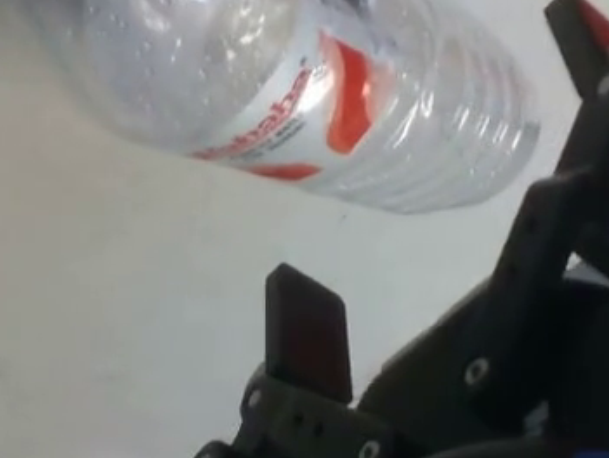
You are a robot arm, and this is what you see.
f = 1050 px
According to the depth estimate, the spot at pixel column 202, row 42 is 9 inches from the camera.
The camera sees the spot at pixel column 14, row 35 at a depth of 11 inches.
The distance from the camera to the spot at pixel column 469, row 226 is 22 inches.
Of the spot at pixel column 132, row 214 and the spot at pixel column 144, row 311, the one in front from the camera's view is the spot at pixel column 132, row 214.
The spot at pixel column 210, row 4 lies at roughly 9 inches from the camera.
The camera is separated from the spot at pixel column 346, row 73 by 10 inches.
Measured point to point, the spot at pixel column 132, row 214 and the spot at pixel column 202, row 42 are 6 inches apart.
